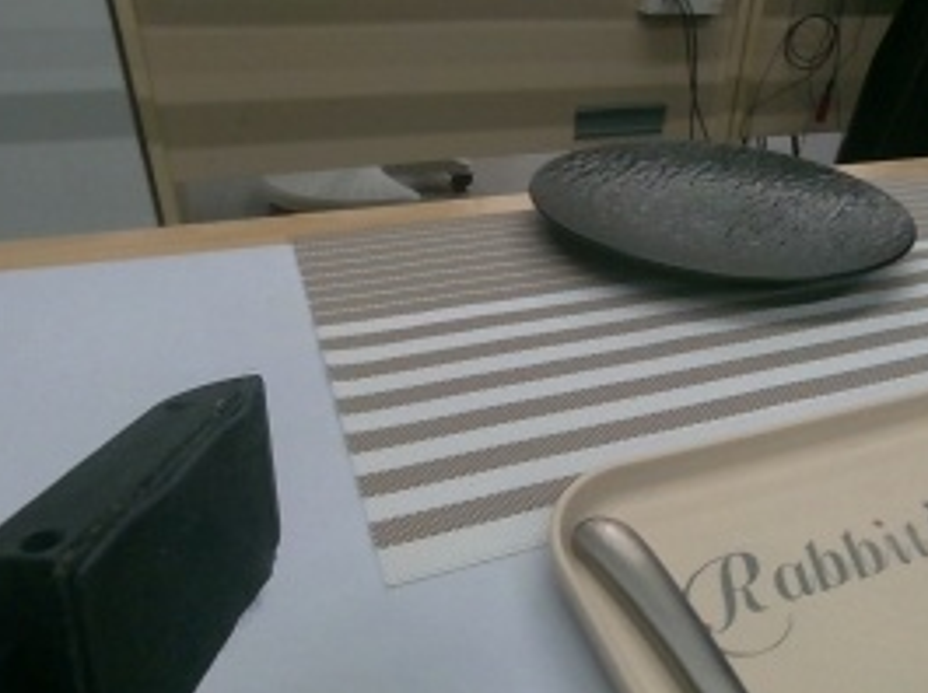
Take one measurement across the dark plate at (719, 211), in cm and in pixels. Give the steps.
Physical size ~ 20.2 cm
Opposite edges: (530, 189), (916, 232)
Size in pixels = sqrt((916 - 530)**2 + (232 - 189)**2) = 388 px
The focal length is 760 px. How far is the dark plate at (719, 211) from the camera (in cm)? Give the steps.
Depth = focal length * physical size / size in pixels = 760 * 20.2 / 388 = 39.6 cm
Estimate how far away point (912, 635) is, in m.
0.20
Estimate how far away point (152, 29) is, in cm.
117.2
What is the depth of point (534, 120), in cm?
149.5
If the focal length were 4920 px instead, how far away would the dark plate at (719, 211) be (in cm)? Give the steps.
Depth = focal length * physical size / size in pixels = 4920 * 20.2 / 388 = 256.1 cm
